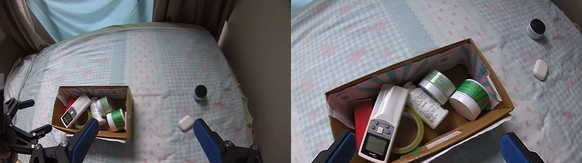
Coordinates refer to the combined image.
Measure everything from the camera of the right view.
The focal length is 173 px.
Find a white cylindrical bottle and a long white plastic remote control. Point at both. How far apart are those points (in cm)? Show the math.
White cylindrical bottle: at (427, 107), depth ≈ 34.3 cm
Long white plastic remote control: at (384, 119), depth ≈ 31.7 cm
Offset across the image ≈ 8.5 cm
Depth offset = 34.3 - 31.7 = 2.6 cm
Distance = √(offset across the image² + depth offset²) = √(8.5² + 2.6²) = 8.9 cm
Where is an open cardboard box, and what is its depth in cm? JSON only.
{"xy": [480, 127], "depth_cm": 26.9}
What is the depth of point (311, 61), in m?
0.440
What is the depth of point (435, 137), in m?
0.357
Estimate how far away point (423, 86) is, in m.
0.349
